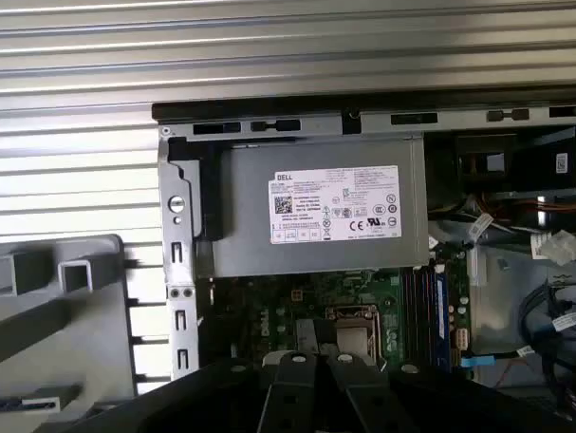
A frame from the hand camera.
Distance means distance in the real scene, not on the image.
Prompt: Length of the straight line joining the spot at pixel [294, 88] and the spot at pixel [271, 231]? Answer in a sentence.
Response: Between the spot at pixel [294, 88] and the spot at pixel [271, 231], the distance is 20.3 centimeters.

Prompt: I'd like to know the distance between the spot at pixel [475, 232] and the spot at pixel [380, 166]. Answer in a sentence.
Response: The straight-line distance between the spot at pixel [475, 232] and the spot at pixel [380, 166] is 17.7 centimeters.

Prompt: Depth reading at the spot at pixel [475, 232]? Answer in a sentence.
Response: The spot at pixel [475, 232] appears at a camera distance of 34.7 centimeters.

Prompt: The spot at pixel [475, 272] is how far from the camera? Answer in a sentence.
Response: Along the camera's viewing axis, the spot at pixel [475, 272] is 37.7 centimeters out.

